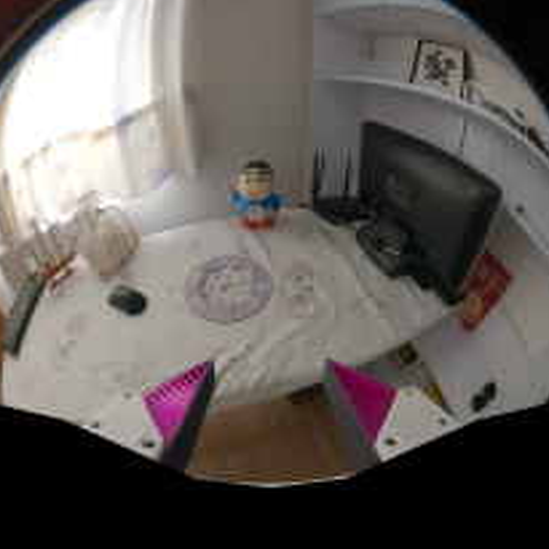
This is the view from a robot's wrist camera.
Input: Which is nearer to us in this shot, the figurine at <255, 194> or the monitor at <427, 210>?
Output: Comparing how far the figurine at <255, 194> and the monitor at <427, 210> are from the camera, the nearer is the monitor.
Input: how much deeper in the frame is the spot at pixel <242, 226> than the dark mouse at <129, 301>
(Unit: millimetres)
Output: Behind the dark mouse at <129, 301>, at a greater camera distance, sits the spot at pixel <242, 226>, by 281 mm.
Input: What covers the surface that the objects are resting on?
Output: A white patterned tablecloth
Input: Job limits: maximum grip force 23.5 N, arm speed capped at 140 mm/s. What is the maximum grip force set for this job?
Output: 23.5 N
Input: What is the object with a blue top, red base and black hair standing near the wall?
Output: A cartoon character figurine
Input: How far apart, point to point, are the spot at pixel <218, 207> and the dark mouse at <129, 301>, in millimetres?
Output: From the spot at pixel <218, 207> to the dark mouse at <129, 301> it is 633 mm.
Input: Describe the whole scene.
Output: A cloth-covered desk stands by a bright curtained window, holding a computer screen, a router with antennas, a toy figure, a round mat, a mouse, a keyboard and a glass jug. Shelves are fixed to the wall on the right. Two gripper fingers with magenta inner pads reach in from the bottom.
